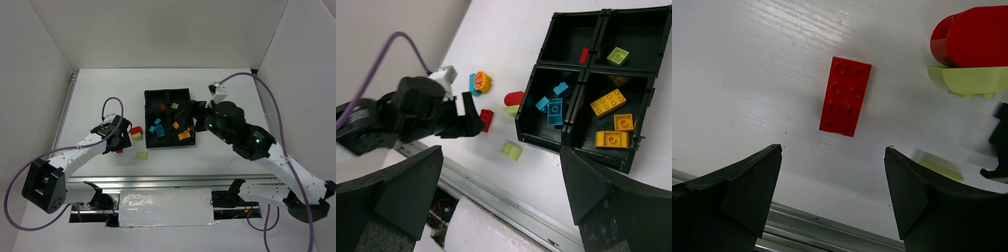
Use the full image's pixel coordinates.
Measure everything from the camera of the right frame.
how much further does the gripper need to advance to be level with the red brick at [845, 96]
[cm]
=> Approximately 4.5 centimetres.
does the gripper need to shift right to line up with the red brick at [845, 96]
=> yes
